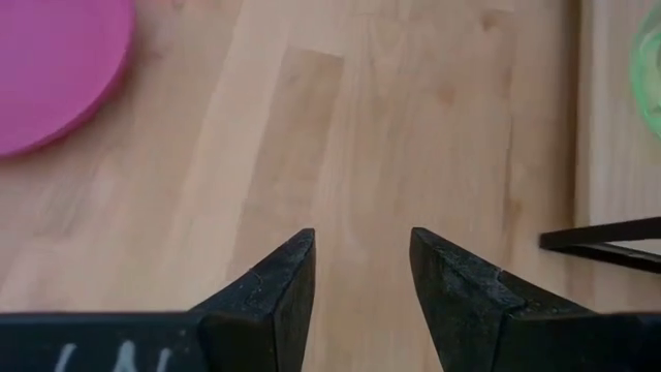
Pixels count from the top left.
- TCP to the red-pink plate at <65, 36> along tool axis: 186 mm.
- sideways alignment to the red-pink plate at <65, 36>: 220 mm to the left.
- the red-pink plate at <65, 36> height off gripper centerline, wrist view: 79 mm up.
